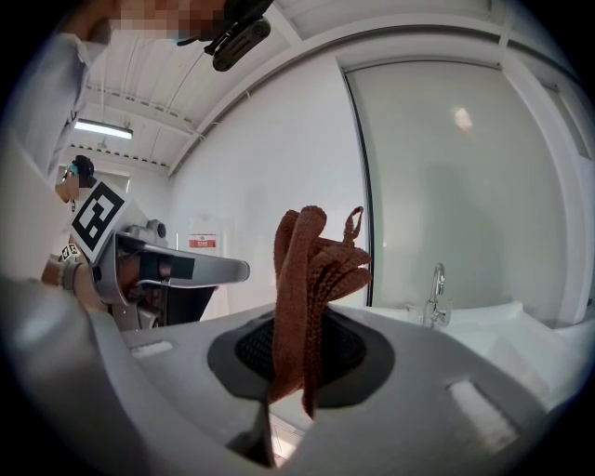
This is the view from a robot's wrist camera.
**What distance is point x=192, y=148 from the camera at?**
205.6 centimeters.

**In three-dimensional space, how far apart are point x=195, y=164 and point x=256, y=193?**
Just about 181.5 centimeters.

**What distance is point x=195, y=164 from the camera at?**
It's about 181.2 centimeters away.

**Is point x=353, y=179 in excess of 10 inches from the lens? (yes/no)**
Yes

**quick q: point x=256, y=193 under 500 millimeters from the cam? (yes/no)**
No

